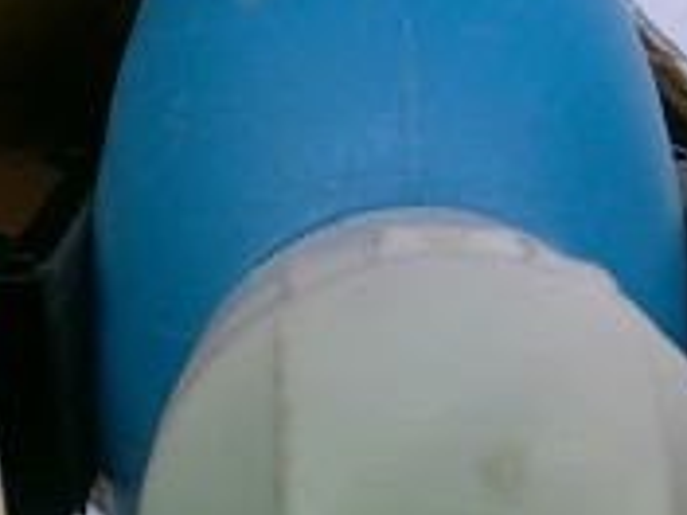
Camera distance of point (68, 415) in centimeters? A rough figure will do.

8

Which is closer to where the photo was taken from, the blue bottle @ (380, 76) or the white cap @ (450, 458)?

white cap

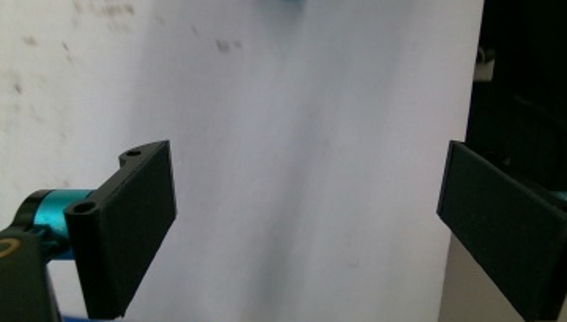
Camera distance of point (101, 213) in centimeters? A rough figure will do.

7

Which is closer to where the photo was taken from, point (46, 207) or point (79, 109)?

point (46, 207)

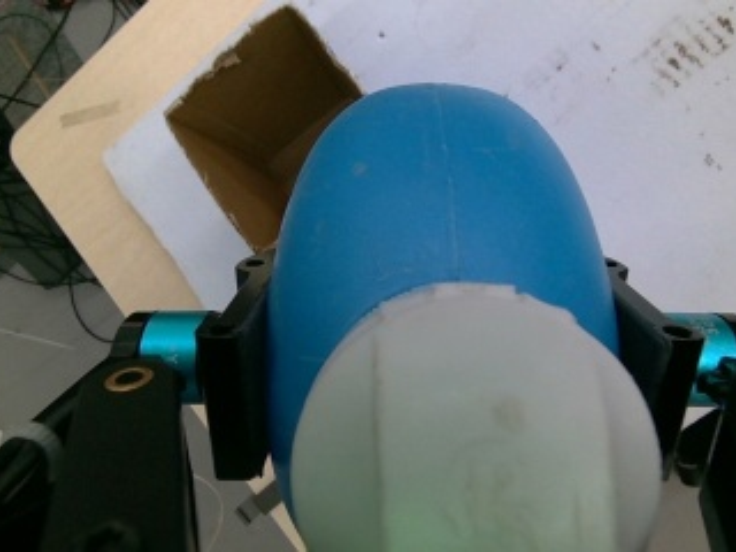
Camera distance of point (118, 42) in centimeters? A rough figure will do.

46

Which is closer to where the photo was taken from, point (550, 93) or point (626, 323)?

point (626, 323)

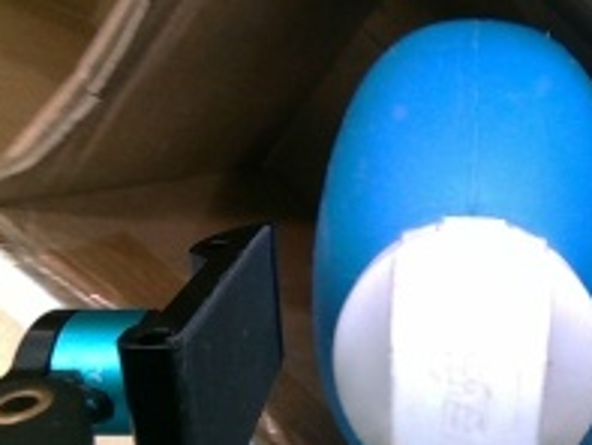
Camera distance of point (244, 332) in centimeters? A rough figure will do.

9

Which is closer to where the photo was taken from, point (244, 199) or point (7, 320)?

point (244, 199)

